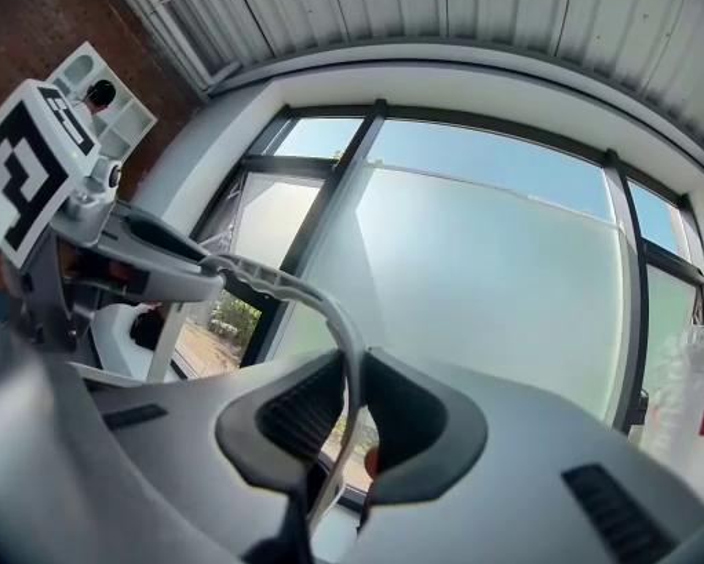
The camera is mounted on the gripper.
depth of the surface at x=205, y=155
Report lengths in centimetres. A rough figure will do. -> 108
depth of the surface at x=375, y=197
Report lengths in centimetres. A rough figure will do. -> 104
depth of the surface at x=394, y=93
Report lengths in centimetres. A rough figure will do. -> 104
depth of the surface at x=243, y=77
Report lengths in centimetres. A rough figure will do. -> 128
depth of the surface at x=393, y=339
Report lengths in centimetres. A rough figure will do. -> 85
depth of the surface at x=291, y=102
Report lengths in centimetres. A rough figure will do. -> 139
